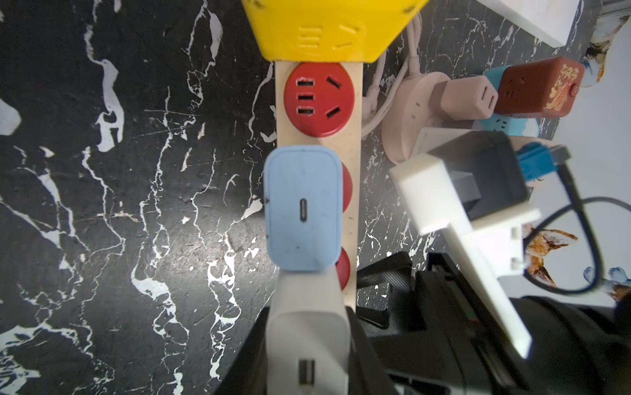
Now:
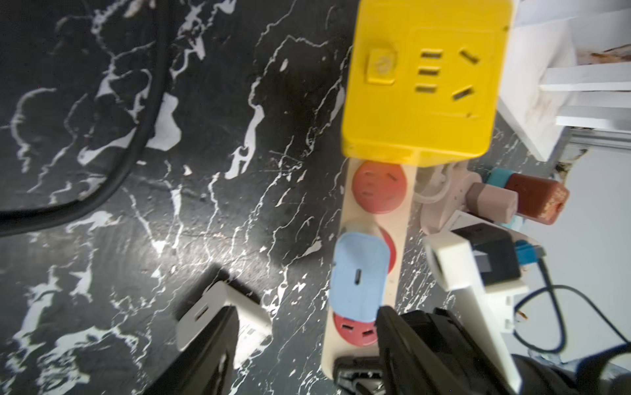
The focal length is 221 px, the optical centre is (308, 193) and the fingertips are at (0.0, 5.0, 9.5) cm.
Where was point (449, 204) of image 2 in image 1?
[407, 124]
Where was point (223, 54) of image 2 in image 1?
[27, 9]
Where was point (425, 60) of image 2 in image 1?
out of view
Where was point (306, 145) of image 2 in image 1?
[192, 94]
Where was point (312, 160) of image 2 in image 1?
[207, 111]
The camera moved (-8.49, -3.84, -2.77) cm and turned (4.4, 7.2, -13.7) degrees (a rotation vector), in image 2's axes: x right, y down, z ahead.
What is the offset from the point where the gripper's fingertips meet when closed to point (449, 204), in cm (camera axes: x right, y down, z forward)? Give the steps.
In image 1: (407, 124)
Lens distortion: small
With the camera's turn undone = (407, 124) rotated by (-4.4, -7.2, 13.7) degrees = (385, 165)
Disparity in x = 385 - 449 = -64 px
Pixels from centre = 385 - 308 = 77 px
Depth = (focal length · move right - pixels from centre · move ahead) / disparity = (221 · (-8.49) - 77 · (-2.77)) / (-64) = (-1876.29 - (-213.29)) / (-64) = -1663 / (-64) = 26.0 cm
Right of the camera = (x - centre x) · depth / focal length = (449 - 308) · 26.0 / 221 = 16.6 cm
Down from the camera = (y - centre y) · depth / focal length = (204 - 193) · 26.0 / 221 = 1.3 cm
From the fingertips = (right, down, depth) - fingertips = (16.6, 1.3, 26.0) - (0.0, 5.0, 9.5) = (16.6, -3.7, 16.5) cm
Would closing now pinch that exact spot? no
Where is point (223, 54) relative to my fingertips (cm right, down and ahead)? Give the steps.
In image 1: (27, 9)
Lens distortion: small
With the camera's turn undone = (27, 9) rotated by (-4.4, -7.2, 13.7) degrees = (27, -60)
Disparity in x = 27 - 223 = -196 px
Pixels from centre = 27 - 308 = -281 px
Depth = (focal length · move right - pixels from centre · move ahead) / disparity = (221 · (-8.49) - (-281) · (-2.77)) / (-196) = (-1876.29 - 778.37) / (-196) = -2654.66 / (-196) = 13.5 cm
Right of the camera ≈ -5.3 cm
Down from the camera ≈ -7.9 cm
From the fingertips = (right, down, depth) - fingertips = (-5.3, -7.9, 13.5) - (0.0, 5.0, 9.5) = (-5.3, -12.9, 4.0) cm
Would closing now pinch that exact spot? no
